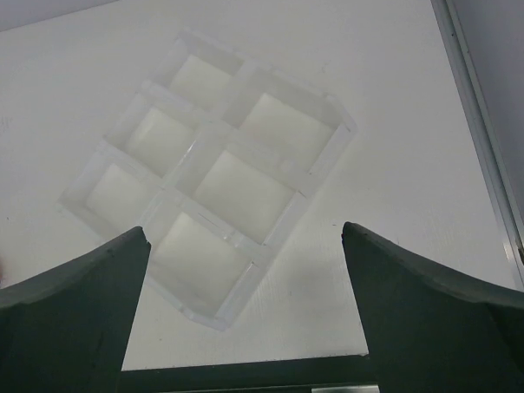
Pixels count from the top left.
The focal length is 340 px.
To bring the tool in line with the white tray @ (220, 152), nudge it left.
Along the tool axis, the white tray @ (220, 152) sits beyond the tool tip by 32.3 cm.
